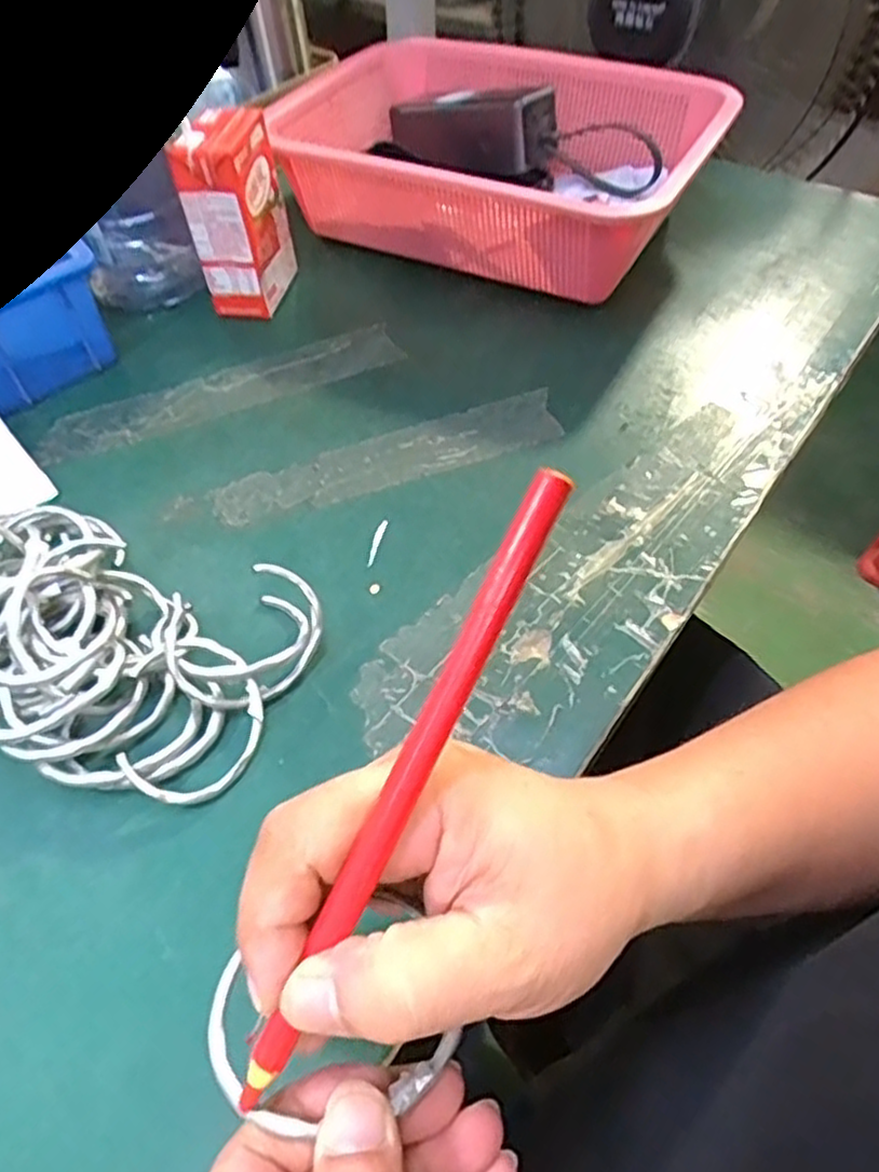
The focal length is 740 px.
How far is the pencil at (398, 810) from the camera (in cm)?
17.0
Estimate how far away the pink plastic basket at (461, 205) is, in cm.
54.0
